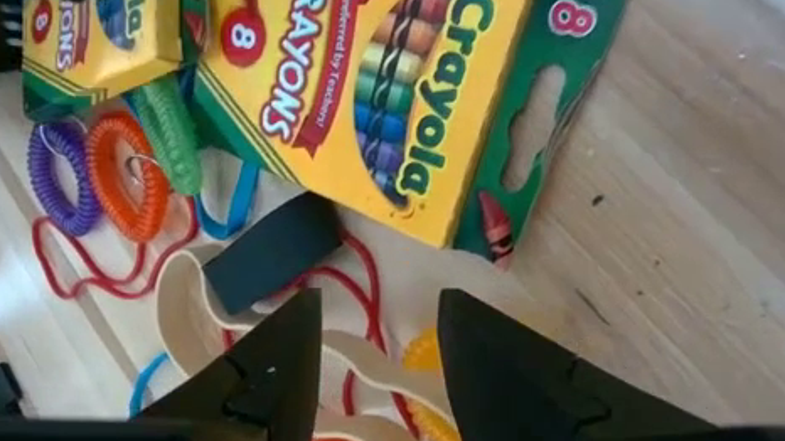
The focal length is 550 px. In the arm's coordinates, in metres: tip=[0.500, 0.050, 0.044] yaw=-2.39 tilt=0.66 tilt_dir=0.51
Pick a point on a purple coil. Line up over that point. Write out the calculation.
Purple coil: at (59, 179)
Spot straight below the gripper: (467, 261)
Error right in the image: about -0.208 m
Error up in the image: about 0.003 m
Image right, in the arm's axes = (cos(yaw), sin(yaw)) = (cos(-2.39), sin(-2.39)) = (-0.731, -0.683)
Image up, in the arm's axes = (-sin(yaw), cos(yaw)) = (0.683, -0.731)
Move = error right * image right + error up * image up = -0.208 * (-0.731, -0.683) + 0.003 * (0.683, -0.731) = (0.154, 0.140) m
Goal = tip + move = (0.500, 0.050) + (0.154, 0.140) = (0.654, 0.190) m
Distance to move = sqrt(0.154^2 + 0.140^2) = 0.208 m
Lined up before the move (within 0.02 m)? 0.208 >= 0.02, so no
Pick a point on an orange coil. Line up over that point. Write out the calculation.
Orange coil: at (128, 177)
Spot straight below the gripper: (467, 261)
Error right in the image: about -0.147 m
Error up in the image: about 0.009 m
Image right, in the arm's axes = (cos(yaw), sin(yaw)) = (cos(-2.39), sin(-2.39)) = (-0.731, -0.683)
Image up, in the arm's axes = (-sin(yaw), cos(yaw)) = (0.683, -0.731)
Move = error right * image right + error up * image up = -0.147 * (-0.731, -0.683) + 0.009 * (0.683, -0.731) = (0.114, 0.094) m
Goal = tip + move = (0.500, 0.050) + (0.114, 0.094) = (0.614, 0.144) m
Distance to move = sqrt(0.114^2 + 0.094^2) = 0.148 m
Lined up before the move (within 0.02 m)? 0.148 >= 0.02, so no
